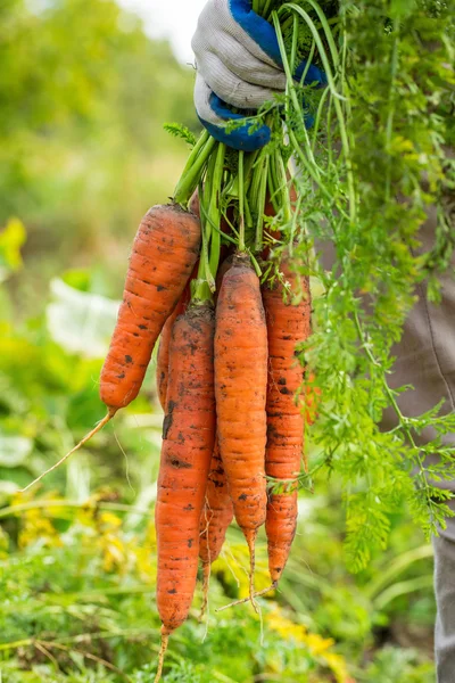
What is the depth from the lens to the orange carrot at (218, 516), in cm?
102.0
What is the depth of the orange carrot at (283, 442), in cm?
98.0
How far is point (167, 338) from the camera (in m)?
1.022
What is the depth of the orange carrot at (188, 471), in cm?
97.5
